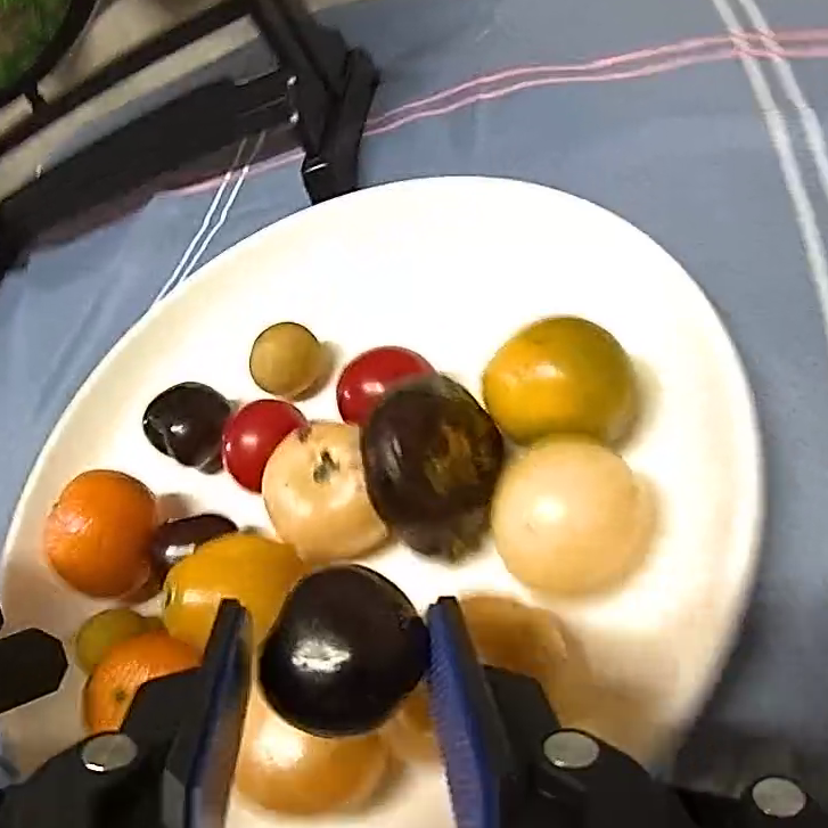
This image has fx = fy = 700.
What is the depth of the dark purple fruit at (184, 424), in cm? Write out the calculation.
Actual span ≈ 3.0 cm
Opposite edges: (176, 461), (194, 382)
Span in the image = sqrt((194 - 176)^2 + (461 - 382)^2) = 81 px
Depth = focal length * actual span / span in the image = 700 * 3.0 / 81 = 25.9 cm
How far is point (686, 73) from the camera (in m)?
0.243
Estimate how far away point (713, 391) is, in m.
0.155
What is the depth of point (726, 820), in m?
0.064
